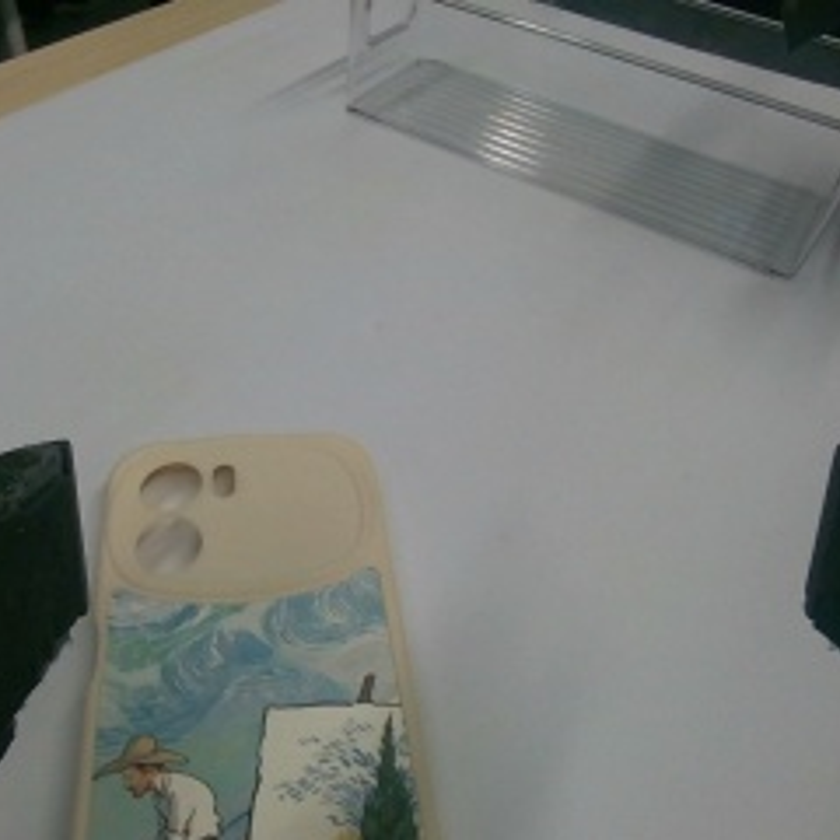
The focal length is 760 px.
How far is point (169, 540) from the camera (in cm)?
21.8
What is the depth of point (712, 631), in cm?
22.3
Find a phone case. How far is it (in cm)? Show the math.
Position in the image: (246, 666)
Endpoints: (99, 637), (404, 637)
Span in the image = 404 − 99 = 305 px
Real span ≈ 8.0 cm
Depth = focal length × real span ÷ span in the image = 760 × 8.0 ÷ 305 = 19.9 cm
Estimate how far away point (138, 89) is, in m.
0.424
